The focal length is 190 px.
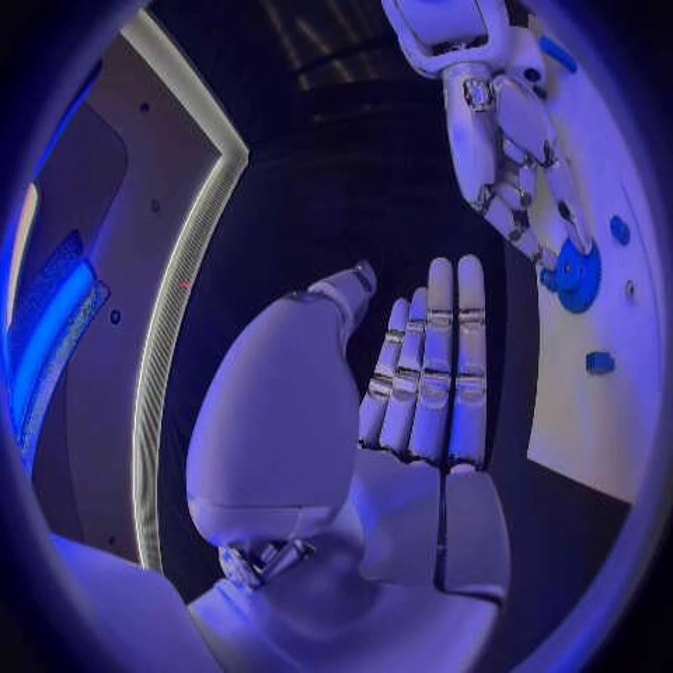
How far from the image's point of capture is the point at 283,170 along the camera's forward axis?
2.863ft

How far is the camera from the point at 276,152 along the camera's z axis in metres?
0.999

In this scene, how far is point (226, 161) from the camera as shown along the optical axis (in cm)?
102.2

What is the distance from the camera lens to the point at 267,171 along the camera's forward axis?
953 mm

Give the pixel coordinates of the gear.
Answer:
[571, 274]

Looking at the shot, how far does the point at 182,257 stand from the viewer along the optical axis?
87.9 centimetres

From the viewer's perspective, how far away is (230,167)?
1.043 meters

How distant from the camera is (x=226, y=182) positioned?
103.2cm

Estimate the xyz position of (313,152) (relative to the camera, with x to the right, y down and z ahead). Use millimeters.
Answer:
(-137, -792, 824)

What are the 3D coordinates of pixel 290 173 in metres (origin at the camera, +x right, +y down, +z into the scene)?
(-0.253, -0.688, 0.835)

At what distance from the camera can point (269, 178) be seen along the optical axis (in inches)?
35.59
